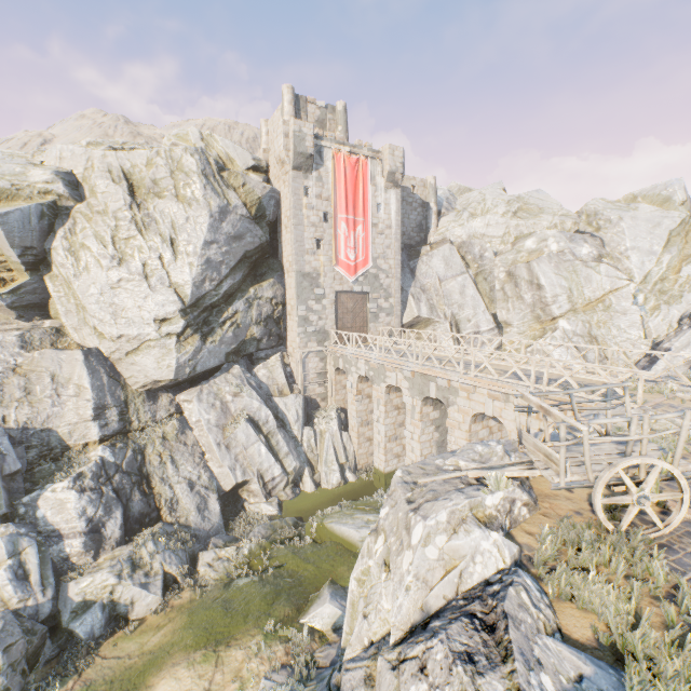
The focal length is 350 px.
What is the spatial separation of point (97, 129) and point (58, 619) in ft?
276

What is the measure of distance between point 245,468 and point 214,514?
2777mm

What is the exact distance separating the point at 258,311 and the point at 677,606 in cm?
2242

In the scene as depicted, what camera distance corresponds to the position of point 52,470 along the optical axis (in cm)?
1549

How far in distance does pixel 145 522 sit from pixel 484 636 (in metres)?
17.7

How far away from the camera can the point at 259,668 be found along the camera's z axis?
9.91m

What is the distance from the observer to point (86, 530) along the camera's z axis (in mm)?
14477

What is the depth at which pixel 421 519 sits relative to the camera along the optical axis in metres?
4.41

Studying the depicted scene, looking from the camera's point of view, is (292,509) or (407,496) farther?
(292,509)

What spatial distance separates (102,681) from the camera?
10742 mm

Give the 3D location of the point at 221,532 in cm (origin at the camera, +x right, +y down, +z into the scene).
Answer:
(-631, 956, 1764)

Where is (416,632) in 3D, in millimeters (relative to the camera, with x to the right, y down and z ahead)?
(770, 3119, 3760)

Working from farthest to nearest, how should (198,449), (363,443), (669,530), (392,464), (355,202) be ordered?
1. (355,202)
2. (363,443)
3. (392,464)
4. (198,449)
5. (669,530)

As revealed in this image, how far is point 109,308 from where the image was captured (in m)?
18.8

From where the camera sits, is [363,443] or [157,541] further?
[363,443]

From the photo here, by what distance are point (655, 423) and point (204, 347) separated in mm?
20024

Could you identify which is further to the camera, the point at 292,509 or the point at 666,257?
the point at 666,257

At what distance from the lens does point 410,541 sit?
4.41 metres

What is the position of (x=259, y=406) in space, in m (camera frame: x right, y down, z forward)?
(-5.27, 3.74, 21.20)

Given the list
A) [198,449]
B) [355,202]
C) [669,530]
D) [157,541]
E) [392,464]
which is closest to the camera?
[669,530]

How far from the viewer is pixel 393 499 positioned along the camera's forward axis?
18.2ft

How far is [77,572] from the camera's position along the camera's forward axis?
1331cm

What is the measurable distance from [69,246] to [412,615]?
2372 centimetres
